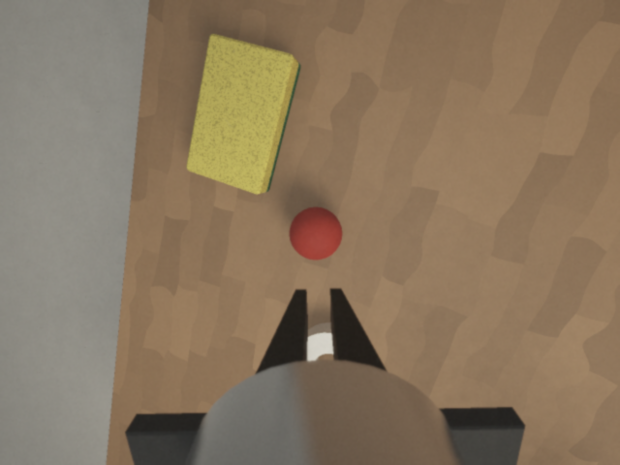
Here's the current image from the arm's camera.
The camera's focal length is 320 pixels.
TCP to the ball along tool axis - 10.4 centimeters.
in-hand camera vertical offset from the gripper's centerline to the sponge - Up by 8.4 centimeters.
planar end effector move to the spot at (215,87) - Left by 7.9 centimeters, then up by 10.3 centimeters.
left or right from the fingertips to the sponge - Left.
